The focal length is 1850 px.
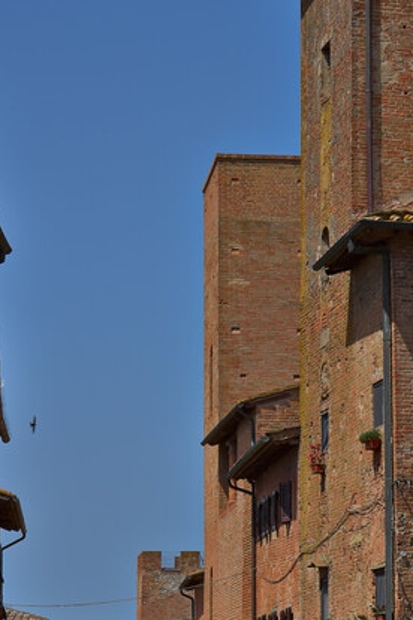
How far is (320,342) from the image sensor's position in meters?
33.4

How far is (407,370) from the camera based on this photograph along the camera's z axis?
29.2 m

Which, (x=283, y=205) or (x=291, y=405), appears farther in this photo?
(x=283, y=205)

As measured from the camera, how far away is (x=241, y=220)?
165 ft

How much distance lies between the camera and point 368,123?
31.9 m

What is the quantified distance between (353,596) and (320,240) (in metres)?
6.74

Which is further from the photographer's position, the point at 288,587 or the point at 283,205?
the point at 283,205

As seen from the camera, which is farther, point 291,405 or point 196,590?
point 196,590

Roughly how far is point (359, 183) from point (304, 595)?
8029mm

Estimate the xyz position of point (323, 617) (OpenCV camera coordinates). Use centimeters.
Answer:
(214, 562, 3352)

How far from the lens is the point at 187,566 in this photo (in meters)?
78.6

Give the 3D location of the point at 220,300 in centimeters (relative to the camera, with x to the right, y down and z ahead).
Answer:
(39, -26, 4995)

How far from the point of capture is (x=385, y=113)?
105ft

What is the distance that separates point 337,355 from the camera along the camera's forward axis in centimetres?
3223

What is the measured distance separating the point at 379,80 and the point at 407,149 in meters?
1.28

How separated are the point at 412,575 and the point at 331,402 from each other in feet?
16.5

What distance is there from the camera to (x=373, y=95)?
32.0 m

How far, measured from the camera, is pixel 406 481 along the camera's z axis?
94.3 feet

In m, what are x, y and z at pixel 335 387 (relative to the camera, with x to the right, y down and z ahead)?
(2.26, 1.34, 32.21)

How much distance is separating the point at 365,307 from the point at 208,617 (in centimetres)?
2277

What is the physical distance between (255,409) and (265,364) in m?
7.59
